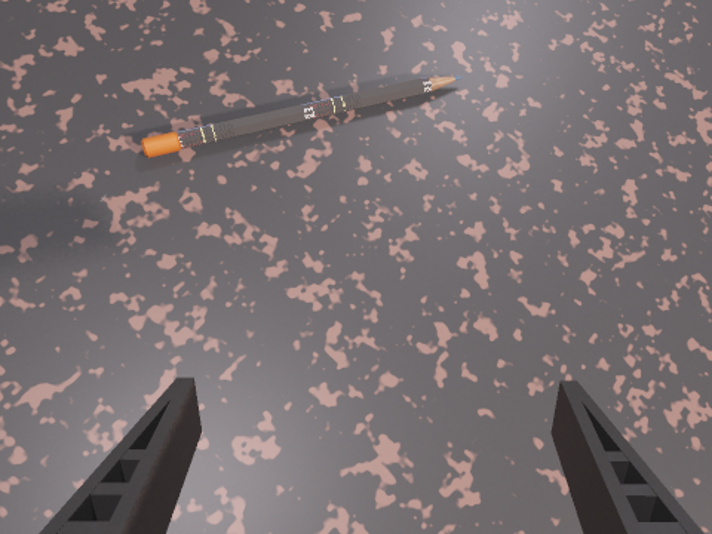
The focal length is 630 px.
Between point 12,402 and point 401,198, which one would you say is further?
point 401,198

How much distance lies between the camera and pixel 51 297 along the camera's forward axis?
247 mm

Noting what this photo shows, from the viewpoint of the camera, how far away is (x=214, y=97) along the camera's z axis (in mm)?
288

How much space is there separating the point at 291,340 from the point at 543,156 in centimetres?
14.7

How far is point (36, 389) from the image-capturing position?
23.4cm

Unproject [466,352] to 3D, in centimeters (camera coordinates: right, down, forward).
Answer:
(4.5, 3.5, 25.4)

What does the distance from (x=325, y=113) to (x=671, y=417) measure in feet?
0.647

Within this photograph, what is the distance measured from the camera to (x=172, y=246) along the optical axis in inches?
10.21

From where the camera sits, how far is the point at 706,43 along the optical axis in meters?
0.333

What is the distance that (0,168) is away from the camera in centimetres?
26.5

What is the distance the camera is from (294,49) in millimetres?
302

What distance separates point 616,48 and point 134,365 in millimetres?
281

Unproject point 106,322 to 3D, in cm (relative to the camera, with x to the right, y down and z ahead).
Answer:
(-9.4, 2.1, 24.5)

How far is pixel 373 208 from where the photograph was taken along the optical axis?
0.901ft

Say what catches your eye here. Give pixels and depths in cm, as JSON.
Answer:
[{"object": "pencil", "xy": [289, 116], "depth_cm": 28.0}]

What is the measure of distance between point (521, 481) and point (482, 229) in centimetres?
10.6
